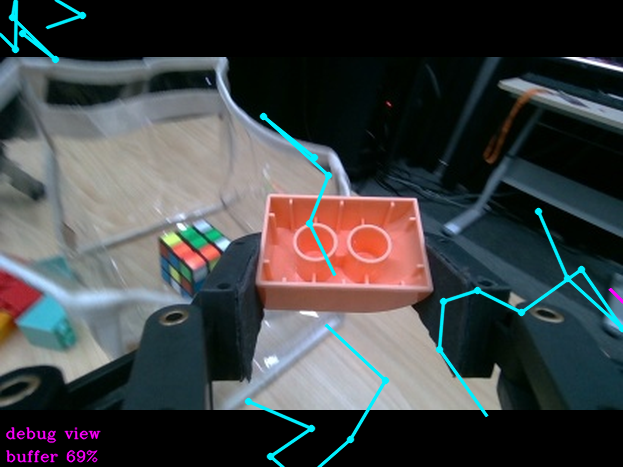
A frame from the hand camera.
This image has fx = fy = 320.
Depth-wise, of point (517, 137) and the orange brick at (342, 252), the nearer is the orange brick at (342, 252).
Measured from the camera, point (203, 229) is thirteen inches away.
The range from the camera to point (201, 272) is twelve inches.
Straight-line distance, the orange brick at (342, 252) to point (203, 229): eleven inches.
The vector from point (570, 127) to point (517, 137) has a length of nine inches.
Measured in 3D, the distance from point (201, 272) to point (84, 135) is six inches.
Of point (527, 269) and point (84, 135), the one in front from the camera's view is point (84, 135).
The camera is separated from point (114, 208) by seventeen inches.
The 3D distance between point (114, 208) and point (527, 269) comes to seventy-one inches.
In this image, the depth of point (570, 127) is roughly sixty-one inches.
